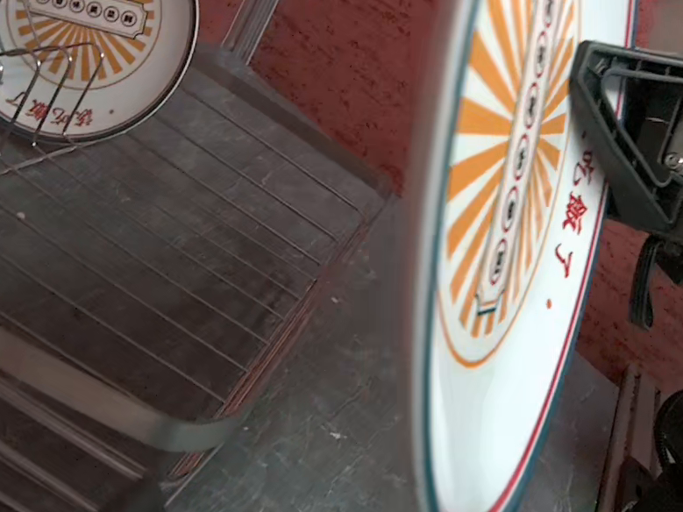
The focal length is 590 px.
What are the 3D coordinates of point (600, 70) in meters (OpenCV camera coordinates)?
(0.088, -0.059, 0.184)

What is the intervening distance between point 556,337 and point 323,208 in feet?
1.55

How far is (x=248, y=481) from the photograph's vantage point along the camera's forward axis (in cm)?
36.5

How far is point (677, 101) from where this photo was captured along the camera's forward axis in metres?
0.21

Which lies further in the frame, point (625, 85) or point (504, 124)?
point (625, 85)

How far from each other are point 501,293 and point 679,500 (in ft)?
1.20

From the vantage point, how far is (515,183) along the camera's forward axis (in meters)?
0.15

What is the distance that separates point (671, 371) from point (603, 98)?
666mm

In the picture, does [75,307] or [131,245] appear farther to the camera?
[131,245]

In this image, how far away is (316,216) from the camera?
2.100 feet

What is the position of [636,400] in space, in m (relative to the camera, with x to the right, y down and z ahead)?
(0.352, 0.161, 0.677)

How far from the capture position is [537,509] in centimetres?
45.8

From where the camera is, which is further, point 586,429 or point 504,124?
point 586,429

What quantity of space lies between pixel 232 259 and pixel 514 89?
398 mm

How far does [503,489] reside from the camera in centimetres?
15.4

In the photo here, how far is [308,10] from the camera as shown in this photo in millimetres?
896

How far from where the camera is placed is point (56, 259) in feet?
1.39

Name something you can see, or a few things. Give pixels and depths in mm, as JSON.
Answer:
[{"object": "sunburst plate", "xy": [526, 103], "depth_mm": 147}]
